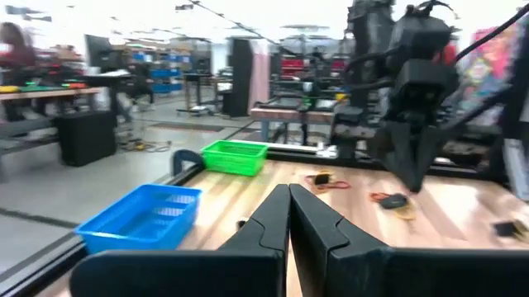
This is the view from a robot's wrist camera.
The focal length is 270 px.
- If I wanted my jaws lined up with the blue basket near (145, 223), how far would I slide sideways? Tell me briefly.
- I'd say 8.4 inches to the left.
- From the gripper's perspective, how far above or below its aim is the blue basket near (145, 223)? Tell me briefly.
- A correction of 8.3 inches down.
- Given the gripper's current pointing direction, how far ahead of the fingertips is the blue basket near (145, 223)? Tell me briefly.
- 11.0 inches from the fingertips.
